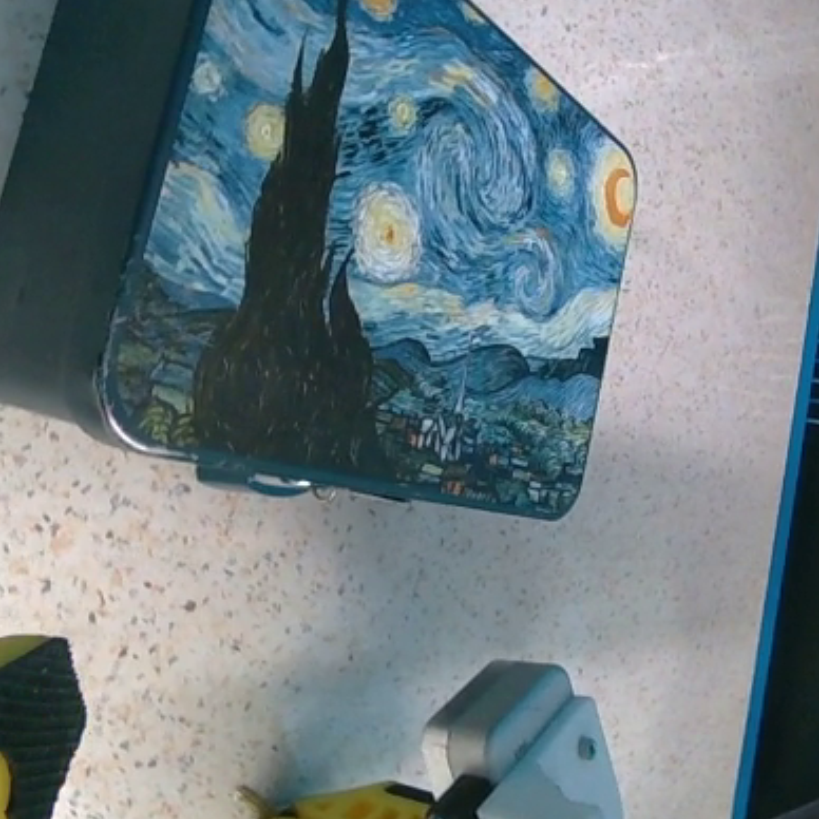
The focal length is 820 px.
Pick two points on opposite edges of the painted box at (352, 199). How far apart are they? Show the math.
Physical size ≈ 18.0 cm
Edge pixels: (28, 110), (619, 273)
Size in the image = √((619 - 28)² + (273 - 110)²) = 613 px
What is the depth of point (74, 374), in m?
0.15
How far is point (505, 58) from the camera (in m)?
0.23
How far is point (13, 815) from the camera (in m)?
0.08
